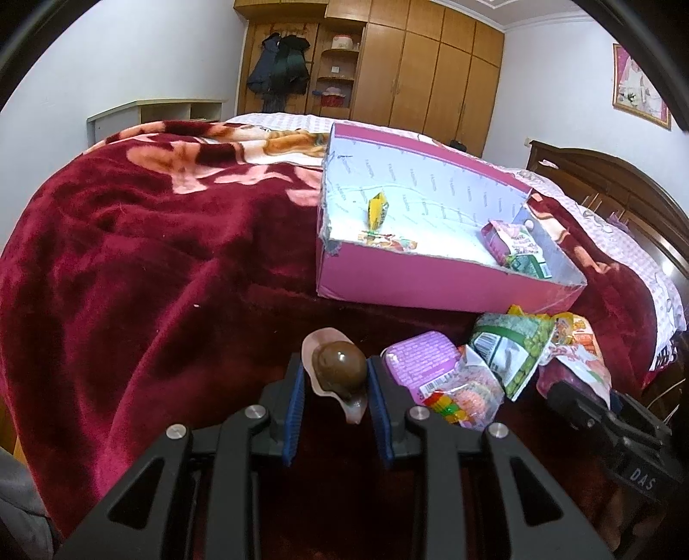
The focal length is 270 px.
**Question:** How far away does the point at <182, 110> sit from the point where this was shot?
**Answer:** approx. 1.144m

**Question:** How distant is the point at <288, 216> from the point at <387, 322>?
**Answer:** approx. 0.131m

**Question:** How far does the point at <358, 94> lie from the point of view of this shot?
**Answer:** approx. 2.156m

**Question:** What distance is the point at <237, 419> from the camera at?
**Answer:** approx. 0.073m

